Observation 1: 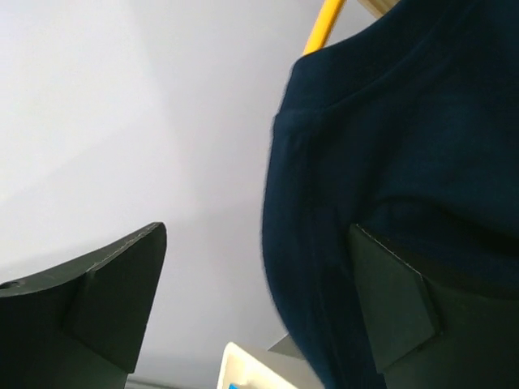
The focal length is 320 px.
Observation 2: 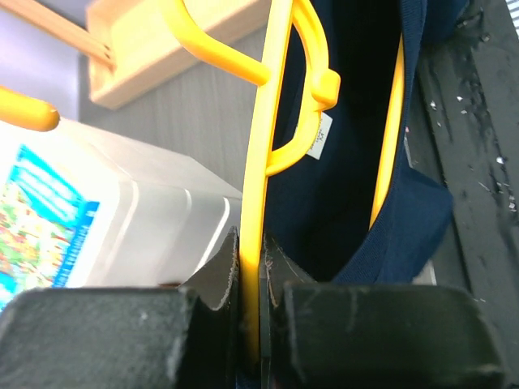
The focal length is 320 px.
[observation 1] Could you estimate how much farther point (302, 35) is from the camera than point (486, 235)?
0.239 meters

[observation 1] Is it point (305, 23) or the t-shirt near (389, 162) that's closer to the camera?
the t-shirt near (389, 162)

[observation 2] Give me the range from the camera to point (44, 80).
0.739 meters

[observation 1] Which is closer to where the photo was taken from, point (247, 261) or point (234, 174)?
point (234, 174)

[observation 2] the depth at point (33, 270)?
0.316 meters

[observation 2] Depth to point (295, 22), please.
0.109 meters

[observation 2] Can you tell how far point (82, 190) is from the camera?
0.293 meters

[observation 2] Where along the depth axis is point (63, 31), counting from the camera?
0.616 meters

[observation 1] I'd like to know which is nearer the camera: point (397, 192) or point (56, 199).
point (397, 192)

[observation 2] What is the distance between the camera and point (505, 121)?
0.354 meters

